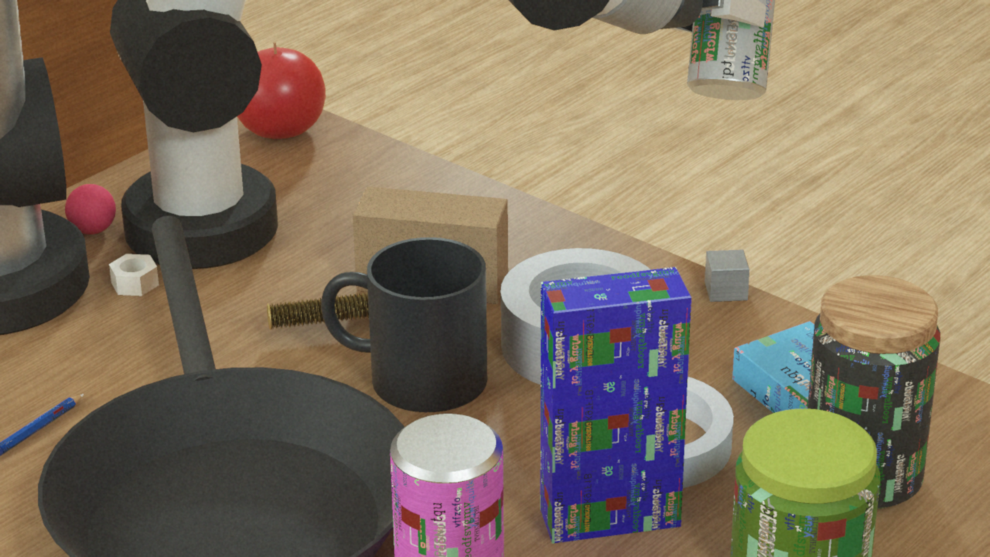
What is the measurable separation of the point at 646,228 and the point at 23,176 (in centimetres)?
170.2

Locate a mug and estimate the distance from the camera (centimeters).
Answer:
(421, 332), 146.0 centimeters

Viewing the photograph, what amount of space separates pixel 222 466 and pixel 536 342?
236 mm

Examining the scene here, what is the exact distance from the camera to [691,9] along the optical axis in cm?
171.1

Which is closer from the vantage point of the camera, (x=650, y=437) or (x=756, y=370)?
(x=650, y=437)

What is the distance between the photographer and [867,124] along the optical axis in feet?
11.212

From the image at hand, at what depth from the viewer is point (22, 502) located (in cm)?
141.3

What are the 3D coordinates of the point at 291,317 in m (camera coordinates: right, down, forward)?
(-0.148, 0.028, 1.563)

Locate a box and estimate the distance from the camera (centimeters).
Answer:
[613, 403], 132.1 centimeters

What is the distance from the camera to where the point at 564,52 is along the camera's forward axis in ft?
11.983

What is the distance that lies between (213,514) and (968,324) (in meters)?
1.740

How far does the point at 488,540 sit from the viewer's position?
126.8cm

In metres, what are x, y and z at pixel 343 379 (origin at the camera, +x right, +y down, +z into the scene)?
(-0.108, 0.072, 1.531)

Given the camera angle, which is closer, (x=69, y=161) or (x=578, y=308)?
(x=578, y=308)

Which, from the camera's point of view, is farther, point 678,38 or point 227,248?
point 678,38

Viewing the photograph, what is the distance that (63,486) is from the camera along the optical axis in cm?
137.6

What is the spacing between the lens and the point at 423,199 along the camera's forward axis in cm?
161.4

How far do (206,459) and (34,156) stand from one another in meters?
0.265

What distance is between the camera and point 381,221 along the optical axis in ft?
5.229
